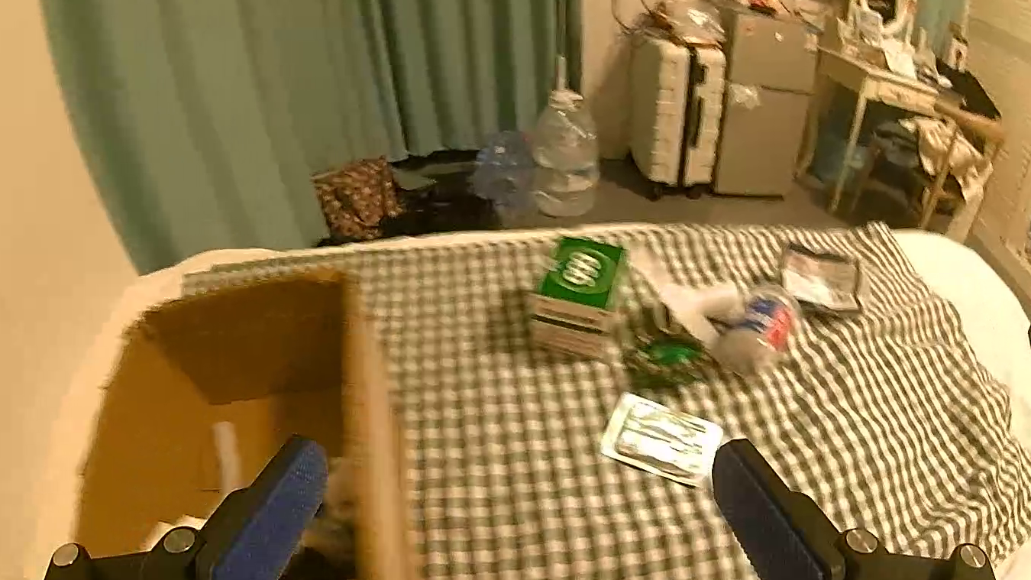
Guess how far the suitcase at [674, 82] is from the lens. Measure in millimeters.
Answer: 1464 mm.
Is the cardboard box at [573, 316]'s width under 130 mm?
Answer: Yes.
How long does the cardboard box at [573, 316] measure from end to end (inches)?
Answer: 4.3 in.
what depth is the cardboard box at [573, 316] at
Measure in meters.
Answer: 0.416 m.
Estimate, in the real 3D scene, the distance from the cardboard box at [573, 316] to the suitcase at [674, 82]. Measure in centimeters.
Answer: 140.9 cm.
